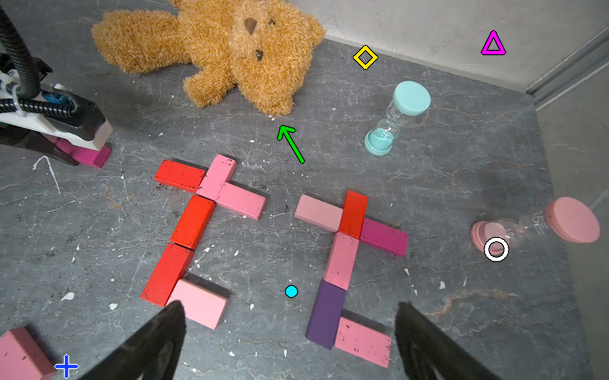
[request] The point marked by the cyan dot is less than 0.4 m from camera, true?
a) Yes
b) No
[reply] a
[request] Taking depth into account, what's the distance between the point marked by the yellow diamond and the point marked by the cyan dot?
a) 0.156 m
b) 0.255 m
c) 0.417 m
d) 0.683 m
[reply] c
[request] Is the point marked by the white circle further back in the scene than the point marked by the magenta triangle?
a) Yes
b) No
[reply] b
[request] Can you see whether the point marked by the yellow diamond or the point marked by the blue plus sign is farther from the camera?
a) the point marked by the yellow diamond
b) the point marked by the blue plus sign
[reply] a
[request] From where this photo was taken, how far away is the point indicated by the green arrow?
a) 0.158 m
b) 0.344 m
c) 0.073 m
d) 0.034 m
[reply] b
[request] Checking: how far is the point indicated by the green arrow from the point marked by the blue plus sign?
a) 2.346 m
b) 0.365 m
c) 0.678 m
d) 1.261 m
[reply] b
